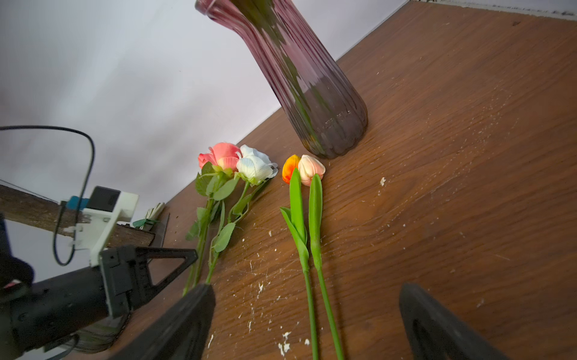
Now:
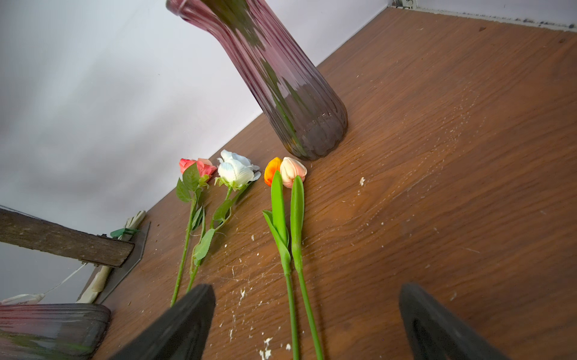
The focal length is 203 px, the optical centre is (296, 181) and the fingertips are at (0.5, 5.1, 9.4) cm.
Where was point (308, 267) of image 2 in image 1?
[327, 265]
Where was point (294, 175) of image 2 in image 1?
[312, 173]
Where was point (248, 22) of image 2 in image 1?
[272, 20]
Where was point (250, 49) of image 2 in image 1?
[273, 46]
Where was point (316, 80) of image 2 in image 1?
[337, 76]
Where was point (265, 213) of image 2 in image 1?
[283, 209]
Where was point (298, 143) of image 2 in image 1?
[317, 141]
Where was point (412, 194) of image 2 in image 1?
[436, 196]
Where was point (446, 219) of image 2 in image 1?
[473, 224]
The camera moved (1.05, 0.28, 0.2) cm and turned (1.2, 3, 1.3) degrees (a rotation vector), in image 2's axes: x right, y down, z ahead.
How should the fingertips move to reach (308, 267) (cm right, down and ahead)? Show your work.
In image 1: (327, 265)
Lens distortion: small
Corrected for the turn = (327, 265) rotated by (-1.2, -3, -1.3) degrees = (318, 269)
Disparity in x = 318 - 308 = 10 px
Pixels from centre = 318 - 296 = 22 px
Depth = (focal length · move right - pixels from centre · move ahead) / disparity = (203 · 1.05 - 22 · 0.2) / 10 = (213.15 - 4.4) / 10 = 208.75 / 10 = 20.9 cm
Right of the camera ≈ 1.2 cm
Down from the camera ≈ 8.3 cm
Offset = (right, down, depth) - fingertips = (1.2, 8.3, 20.9) - (0.5, 5.1, 9.4) = (0.7, 3.2, 11.5) cm
Between the fingers? no
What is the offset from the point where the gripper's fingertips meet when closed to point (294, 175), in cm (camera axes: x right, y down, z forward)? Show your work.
In image 1: (312, 173)
Lens distortion: small
Corrected for the turn = (312, 173) rotated by (-1.2, -3, -1.3) degrees = (301, 177)
Disparity in x = 301 - 294 = 7 px, too small to triangulate
Estimated depth ≈ 27.3 cm
Right of the camera = (x - centre x) · depth / focal length = (294 - 296) · 27.3 / 203 = -0.3 cm
Down from the camera = (y - centre y) · depth / focal length = (175 - 181) · 27.3 / 203 = -0.8 cm
Offset = (right, down, depth) - fingertips = (-0.3, -0.8, 27.3) - (0.5, 5.1, 9.4) = (-0.8, -5.9, 17.9) cm
Between the fingers? no
